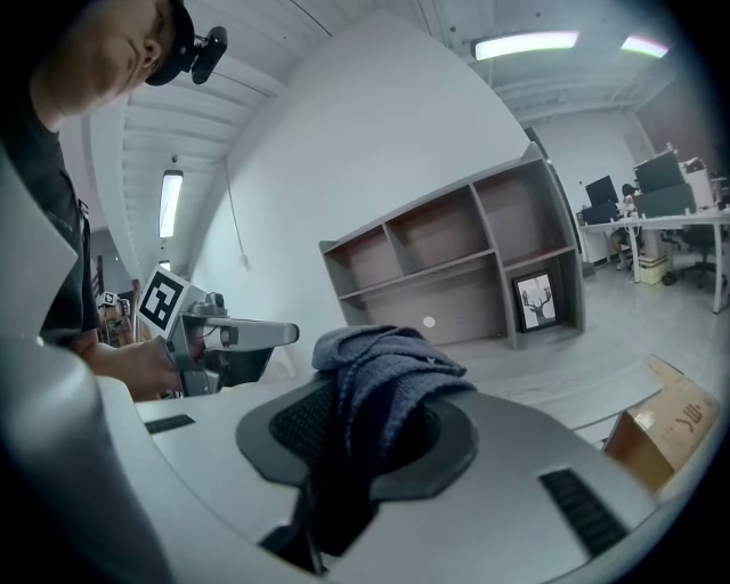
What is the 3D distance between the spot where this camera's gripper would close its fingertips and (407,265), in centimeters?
60.5

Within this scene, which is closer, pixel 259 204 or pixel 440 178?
pixel 440 178

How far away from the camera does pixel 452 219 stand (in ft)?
1.93

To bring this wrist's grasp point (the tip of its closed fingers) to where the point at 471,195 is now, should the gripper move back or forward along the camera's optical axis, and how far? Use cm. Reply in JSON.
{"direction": "forward", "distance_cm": 34.9}

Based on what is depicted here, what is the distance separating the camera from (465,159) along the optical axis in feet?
1.67

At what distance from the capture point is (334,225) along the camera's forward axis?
0.86m

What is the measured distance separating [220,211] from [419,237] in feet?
7.22

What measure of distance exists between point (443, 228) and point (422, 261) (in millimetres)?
154

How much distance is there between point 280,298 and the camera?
1.23 m

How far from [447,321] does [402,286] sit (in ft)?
0.80

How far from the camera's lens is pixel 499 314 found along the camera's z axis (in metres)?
0.57

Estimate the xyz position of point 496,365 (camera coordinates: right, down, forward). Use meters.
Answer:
(0.418, 0.244, 0.436)

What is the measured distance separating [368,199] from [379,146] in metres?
0.26

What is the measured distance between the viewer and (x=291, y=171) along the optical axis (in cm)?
93.7

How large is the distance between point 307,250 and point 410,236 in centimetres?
60.9

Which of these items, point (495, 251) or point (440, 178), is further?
point (440, 178)

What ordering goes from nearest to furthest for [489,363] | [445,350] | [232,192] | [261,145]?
[489,363] → [445,350] → [261,145] → [232,192]

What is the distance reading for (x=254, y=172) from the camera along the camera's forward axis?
1135 mm

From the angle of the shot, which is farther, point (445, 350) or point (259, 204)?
point (259, 204)

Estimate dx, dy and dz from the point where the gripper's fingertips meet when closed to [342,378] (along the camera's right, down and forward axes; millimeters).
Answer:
(-4, -4, -20)

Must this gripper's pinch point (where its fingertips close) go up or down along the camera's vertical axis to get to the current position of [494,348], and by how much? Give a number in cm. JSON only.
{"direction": "down", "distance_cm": 16.5}

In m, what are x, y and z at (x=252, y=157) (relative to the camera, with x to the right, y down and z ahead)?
(-0.954, -1.121, 1.128)

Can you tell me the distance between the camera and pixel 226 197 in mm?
1456

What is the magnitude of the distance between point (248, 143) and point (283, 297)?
149.8cm

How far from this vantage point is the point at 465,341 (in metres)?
0.64

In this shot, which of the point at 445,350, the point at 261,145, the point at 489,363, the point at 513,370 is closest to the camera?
the point at 513,370

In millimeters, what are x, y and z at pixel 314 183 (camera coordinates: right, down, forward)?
(-277, -591, 869)
